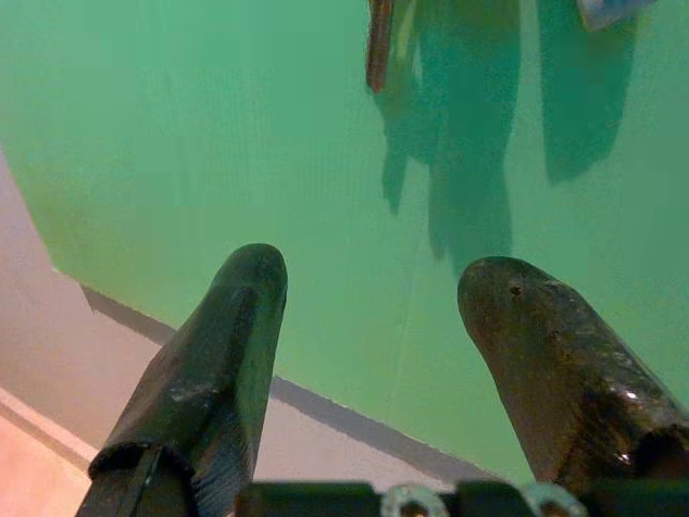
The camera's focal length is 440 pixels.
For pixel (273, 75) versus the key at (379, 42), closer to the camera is the key at (379, 42).
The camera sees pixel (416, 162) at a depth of 17.7 centimeters.
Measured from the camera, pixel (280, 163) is 20.7 centimeters away.
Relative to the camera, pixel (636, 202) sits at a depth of 14.6 centimeters.
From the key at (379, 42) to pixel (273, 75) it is 5.6 centimeters.
